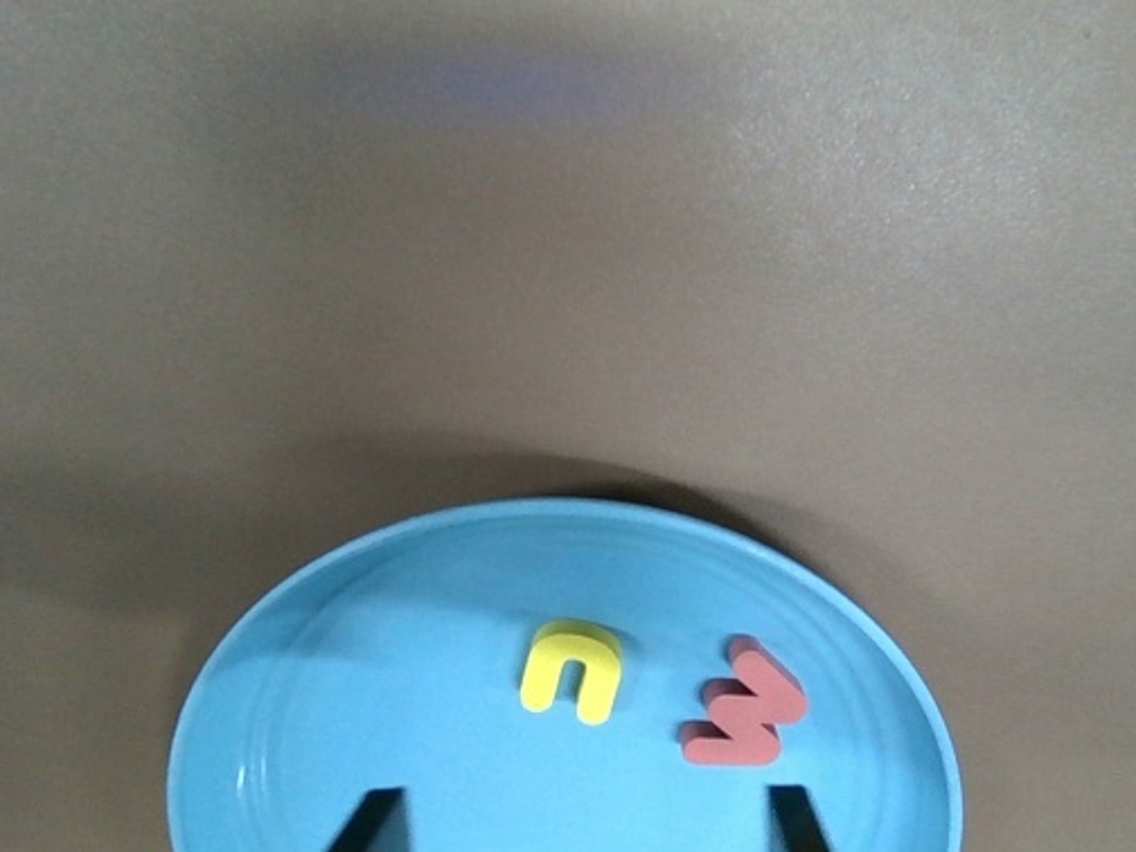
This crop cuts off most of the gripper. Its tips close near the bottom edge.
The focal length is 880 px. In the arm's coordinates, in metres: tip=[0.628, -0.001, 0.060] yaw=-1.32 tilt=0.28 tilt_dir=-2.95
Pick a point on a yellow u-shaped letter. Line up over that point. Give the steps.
Yellow u-shaped letter: pixel (566, 641)
Spot straight below the gripper: (601, 664)
Gap right in the image ≈ -0.008 m
Gap up in the image ≈ 0.006 m
Image right, in the arm's axes = (cos(yaw), sin(yaw)) = (cos(-1.32), sin(-1.32)) = (0.248, -0.969)
Image up, in the arm's axes = (-sin(yaw), cos(yaw)) = (0.969, 0.248)
Move = gap right × image right + gap up × image up = -0.008 × (0.248, -0.969) + 0.006 × (0.969, 0.248) = (0.004, 0.009) m
Target = tip + move = (0.628, -0.001) + (0.004, 0.009) = (0.632, 0.008) m
Length of the move = √(0.004² + 0.009²) = 0.010 m
Lined up before the move (within 0.02 m)? 0.010 < 0.02, so yes
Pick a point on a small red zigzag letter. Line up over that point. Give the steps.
Small red zigzag letter: pixel (762, 699)
Spot straight below the gripper: (601, 664)
Gap right in the image ≈ 0.040 m
Gap up in the image ≈ -0.011 m
Image right, in the arm's axes = (cos(yaw), sin(yaw)) = (cos(-1.32), sin(-1.32)) = (0.248, -0.969)
Image up, in the arm's axes = (-sin(yaw), cos(yaw)) = (0.969, 0.248)
Move = gap right × image right + gap up × image up = 0.040 × (0.248, -0.969) + (-0.011) × (0.969, 0.248) = (-0.001, -0.041) m
Target = tip + move = (0.628, -0.001) + (-0.001, -0.041) = (0.627, -0.042) m
Length of the move = √((-0.001)² + (-0.041)²) = 0.041 m
Lined up before the move (within 0.02 m)? 0.041 ≥ 0.02, so no
